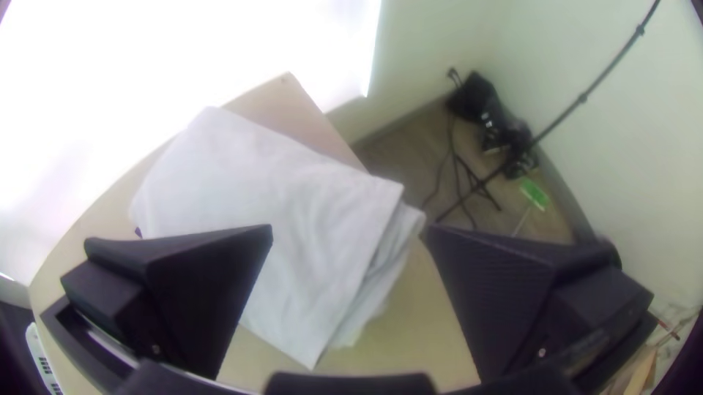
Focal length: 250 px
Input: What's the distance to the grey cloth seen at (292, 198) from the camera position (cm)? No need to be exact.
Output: 24 centimetres
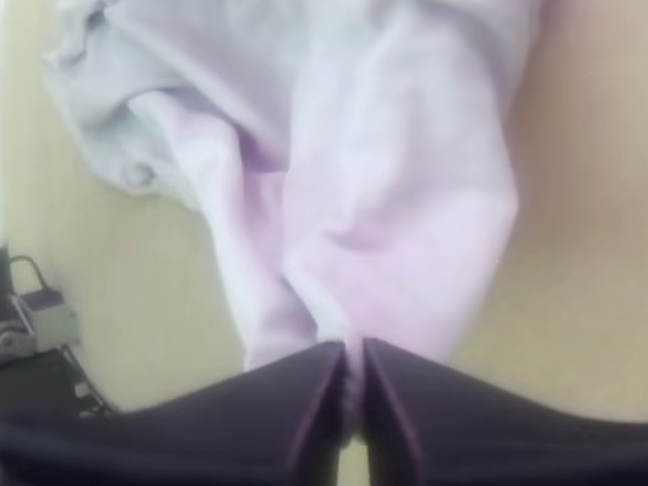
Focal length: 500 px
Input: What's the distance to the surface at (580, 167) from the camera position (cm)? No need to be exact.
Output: 20 centimetres
